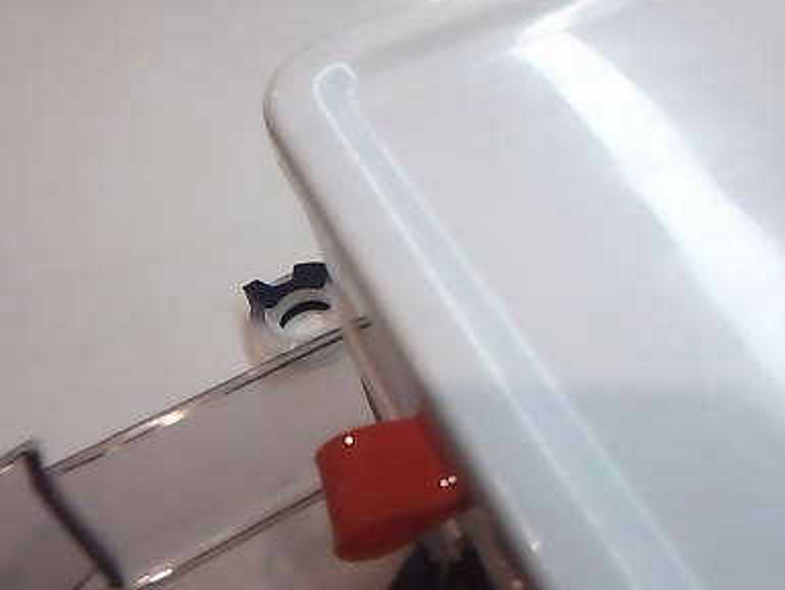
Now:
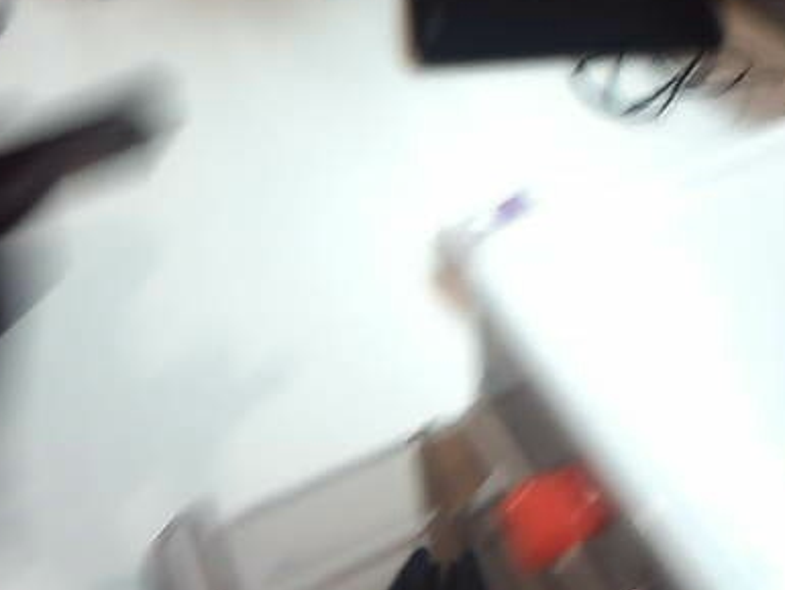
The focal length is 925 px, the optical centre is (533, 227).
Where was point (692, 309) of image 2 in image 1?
[623, 145]
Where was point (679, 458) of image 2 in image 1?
[570, 401]
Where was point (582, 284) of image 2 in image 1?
[442, 117]
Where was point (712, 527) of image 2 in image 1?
[615, 537]
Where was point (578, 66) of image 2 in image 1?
out of view
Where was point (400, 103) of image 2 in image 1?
out of view
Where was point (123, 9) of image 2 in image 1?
out of view
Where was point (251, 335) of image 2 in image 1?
[205, 253]
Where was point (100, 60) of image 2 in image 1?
out of view
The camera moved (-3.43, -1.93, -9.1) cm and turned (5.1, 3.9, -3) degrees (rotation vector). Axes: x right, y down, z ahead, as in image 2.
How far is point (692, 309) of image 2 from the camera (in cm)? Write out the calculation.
In image 1: (623, 145)
Lens distortion: small
With the camera's turn undone = (623, 145) rotated by (-5.1, -3.9, 3) degrees = (562, 231)
Disparity in x = 562 - 692 = -130 px
Pixels from centre = 562 - 533 = 29 px
Depth = (focal length × move right - pixels from centre × move ahead) / disparity = (925 × (-3.43) - 29 × (-9.1)) / (-130) = (-3172.75 - (-263.9)) / (-130) = -2908.85 / (-130) = 22.4 cm
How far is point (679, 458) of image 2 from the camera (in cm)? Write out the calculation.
In image 1: (570, 401)
Lens distortion: small
With the camera's turn undone = (570, 401) rotated by (-5.1, -3.9, 3) degrees = (496, 488)
Disparity in x = 496 - 679 = -183 px
Pixels from centre = 496 - 533 = -37 px
Depth = (focal length × move right - pixels from centre × move ahead) / disparity = (925 × (-3.43) - (-37) × (-9.1)) / (-183) = (-3172.75 - 336.7) / (-183) = -3509.45 / (-183) = 19.2 cm
